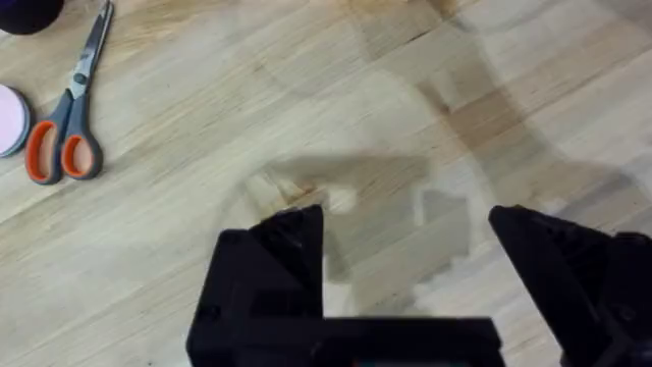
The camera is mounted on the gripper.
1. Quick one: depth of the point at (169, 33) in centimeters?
41.0cm
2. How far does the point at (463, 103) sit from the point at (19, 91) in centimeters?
48.7cm
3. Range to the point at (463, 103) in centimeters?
40.1cm
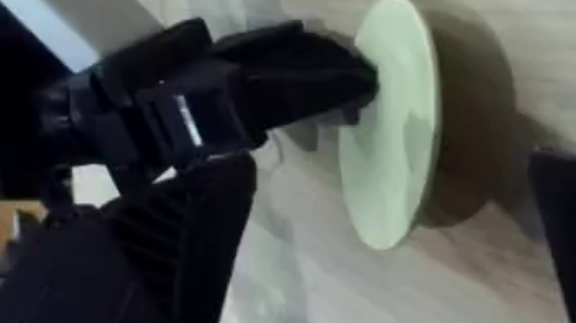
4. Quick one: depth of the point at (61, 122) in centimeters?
33.8cm
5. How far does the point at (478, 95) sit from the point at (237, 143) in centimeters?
11.0cm
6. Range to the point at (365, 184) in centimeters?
29.3cm
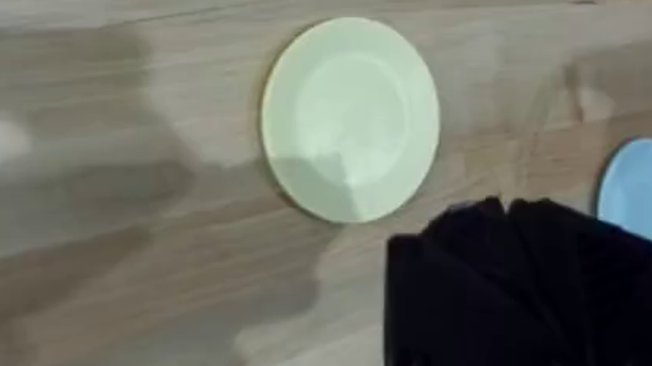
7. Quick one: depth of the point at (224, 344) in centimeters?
30.4cm
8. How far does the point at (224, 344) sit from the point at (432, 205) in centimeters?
15.0cm
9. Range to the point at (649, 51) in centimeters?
46.0cm
